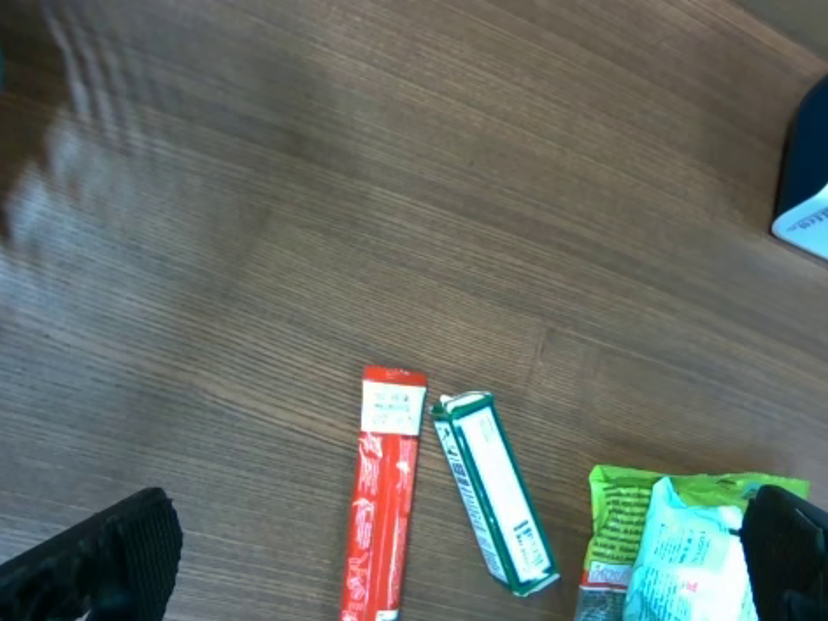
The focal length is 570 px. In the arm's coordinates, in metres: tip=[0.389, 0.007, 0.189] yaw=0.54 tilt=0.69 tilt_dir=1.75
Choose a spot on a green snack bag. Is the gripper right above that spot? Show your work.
Green snack bag: at (621, 485)
Spot straight below the gripper: (346, 453)
Gap right in the image ≈ 0.145 m
Gap up in the image ≈ -0.016 m
Image right, in the arm's axes = (cos(yaw), sin(yaw)) = (cos(0.54), sin(0.54)) = (0.858, 0.514)
Image up, in the arm's axes = (-sin(yaw), cos(yaw)) = (-0.514, 0.858)
Move = gap right * image right + gap up * image up = 0.145 * (0.858, 0.514) + (-0.016) * (-0.514, 0.858) = (0.133, 0.061) m
Goal = tip + move = (0.389, 0.007) + (0.133, 0.061) = (0.522, 0.068) m
Distance to move = sqrt(0.133^2 + 0.061^2) = 0.146 m
Lined up (within 0.02 m)? 0.146 >= 0.02, so no
